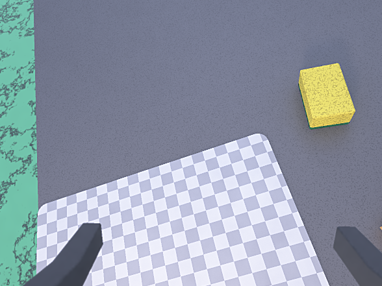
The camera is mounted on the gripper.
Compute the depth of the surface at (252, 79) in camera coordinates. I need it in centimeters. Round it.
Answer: 49 cm
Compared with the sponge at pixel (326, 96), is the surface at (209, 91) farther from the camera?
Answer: yep
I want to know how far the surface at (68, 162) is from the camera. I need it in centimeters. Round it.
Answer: 52 cm
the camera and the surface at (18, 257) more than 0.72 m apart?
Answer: yep
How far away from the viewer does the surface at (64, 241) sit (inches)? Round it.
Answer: 18 in
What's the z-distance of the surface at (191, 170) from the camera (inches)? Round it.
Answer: 18 in
